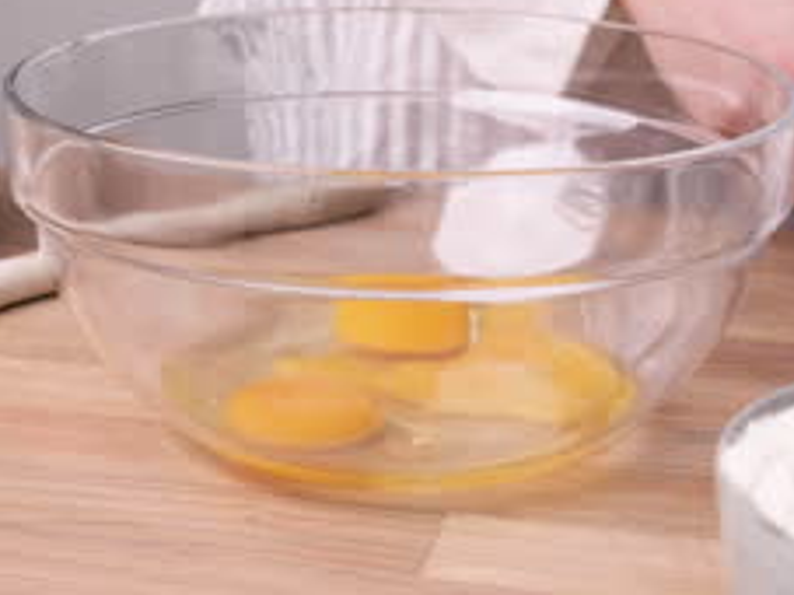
Prompt: The glass mixing bowl at [400, 229] — depth? (Unit: millimetres) A rough figure will do.
Response: 915 mm

Prompt: how far away is the bowl rim at [438, 176] from the camera in this shot
(Unit: millimetres) A rough figure will do.
Response: 848 mm

Prompt: I need to know: is the spot at [299, 260] over 550 mm from the camera?
Response: yes

Prompt: How much is the distance from the bowl rim at [438, 176] to the glass mixing bowl at [400, 229]? (Unit: millimetres) A rough figure will do.
Response: 69 mm

